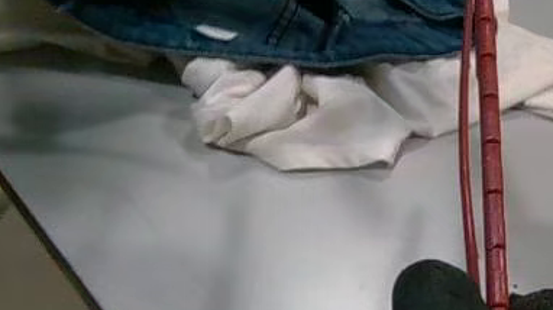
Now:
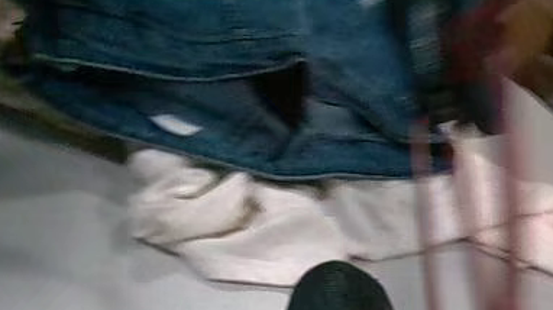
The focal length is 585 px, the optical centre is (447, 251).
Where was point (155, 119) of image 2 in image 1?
[196, 28]
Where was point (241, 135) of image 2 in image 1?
[280, 32]
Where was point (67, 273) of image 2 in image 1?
[152, 182]
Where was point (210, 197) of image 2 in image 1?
[265, 93]
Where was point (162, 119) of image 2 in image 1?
[203, 28]
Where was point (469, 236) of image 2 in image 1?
[523, 102]
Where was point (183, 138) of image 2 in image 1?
[226, 42]
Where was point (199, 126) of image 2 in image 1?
[238, 30]
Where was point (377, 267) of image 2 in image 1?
[438, 142]
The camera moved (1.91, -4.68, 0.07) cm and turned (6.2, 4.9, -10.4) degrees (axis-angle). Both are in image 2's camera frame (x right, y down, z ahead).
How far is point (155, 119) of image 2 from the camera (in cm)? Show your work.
Match in image 1: (196, 28)
Lens distortion: small
With the camera's turn undone = (196, 28) rotated by (-6.2, -4.9, 10.4) degrees = (185, 45)
Shift in y = 45 - 119 = -74 px
Pixels from centre = 45 - 251 = -206 px
Depth = (focal length · move down - pixels from centre · move ahead) / shift = (585 · (-4.68) - (-206) · 0.07) / (-74) = (-2737.8 - (-14.42)) / (-74) = -2723.38 / (-74) = 36.8 cm
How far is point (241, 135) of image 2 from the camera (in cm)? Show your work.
Match in image 1: (280, 32)
Lens distortion: small
With the camera's turn undone = (280, 32) rotated by (-6.2, -4.9, 10.4) degrees = (269, 67)
Shift in y = 67 - 135 = -68 px
Pixels from centre = 67 - 251 = -184 px
Depth = (focal length · move down - pixels from centre · move ahead) / shift = (585 · (-4.68) - (-184) · 0.07) / (-68) = (-2737.8 - (-12.88)) / (-68) = -2724.92 / (-68) = 40.1 cm
